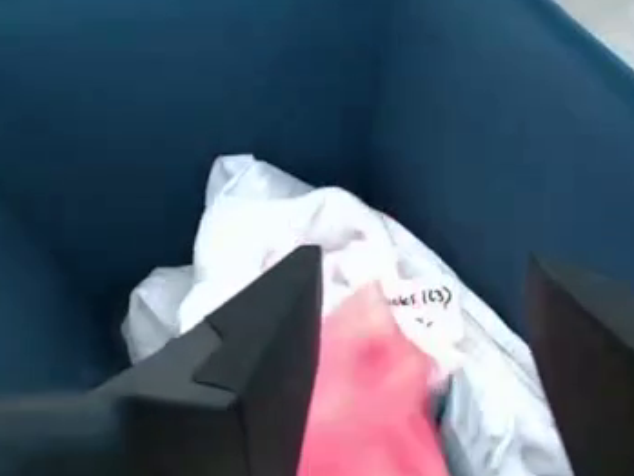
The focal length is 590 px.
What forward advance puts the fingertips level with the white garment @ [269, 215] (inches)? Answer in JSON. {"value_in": 8.5}
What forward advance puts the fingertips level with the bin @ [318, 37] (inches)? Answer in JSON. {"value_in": 9.1}
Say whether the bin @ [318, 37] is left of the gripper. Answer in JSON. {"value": true}
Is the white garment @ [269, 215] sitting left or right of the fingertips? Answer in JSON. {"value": "left"}
